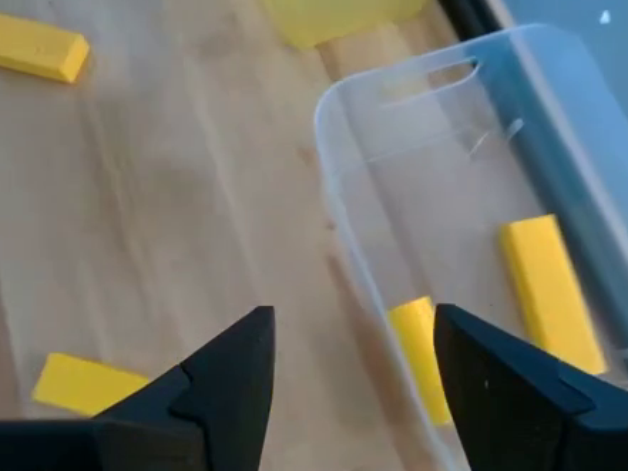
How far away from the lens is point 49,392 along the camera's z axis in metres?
0.230

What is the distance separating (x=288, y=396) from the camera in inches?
9.85

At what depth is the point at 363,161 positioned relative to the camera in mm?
294

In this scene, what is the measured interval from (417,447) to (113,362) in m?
0.172

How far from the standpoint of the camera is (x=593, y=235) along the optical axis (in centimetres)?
27.1

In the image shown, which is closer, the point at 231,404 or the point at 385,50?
the point at 231,404

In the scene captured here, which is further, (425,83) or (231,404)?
(425,83)

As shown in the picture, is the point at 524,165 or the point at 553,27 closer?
the point at 524,165

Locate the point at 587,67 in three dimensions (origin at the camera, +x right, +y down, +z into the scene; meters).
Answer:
(0.188, -0.116, 0.318)

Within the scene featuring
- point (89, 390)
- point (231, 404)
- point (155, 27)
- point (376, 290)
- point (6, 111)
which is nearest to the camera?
point (231, 404)

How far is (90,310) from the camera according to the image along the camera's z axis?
0.258 m

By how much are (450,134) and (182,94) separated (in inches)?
6.90

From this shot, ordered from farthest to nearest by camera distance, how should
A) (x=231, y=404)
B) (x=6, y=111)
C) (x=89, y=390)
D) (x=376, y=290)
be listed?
(x=6, y=111)
(x=376, y=290)
(x=89, y=390)
(x=231, y=404)

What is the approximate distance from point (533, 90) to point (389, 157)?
100 mm

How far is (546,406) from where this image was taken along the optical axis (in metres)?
0.062

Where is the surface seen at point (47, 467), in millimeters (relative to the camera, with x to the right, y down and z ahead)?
(-21, 19, 36)

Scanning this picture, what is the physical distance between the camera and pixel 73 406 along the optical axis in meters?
0.229

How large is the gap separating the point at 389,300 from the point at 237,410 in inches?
8.01

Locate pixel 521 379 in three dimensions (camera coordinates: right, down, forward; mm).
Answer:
(31, 22, 68)

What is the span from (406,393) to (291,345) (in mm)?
69

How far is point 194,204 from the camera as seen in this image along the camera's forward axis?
0.917 ft

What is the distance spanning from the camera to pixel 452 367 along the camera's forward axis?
93 millimetres

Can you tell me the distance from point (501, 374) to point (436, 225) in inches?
8.51
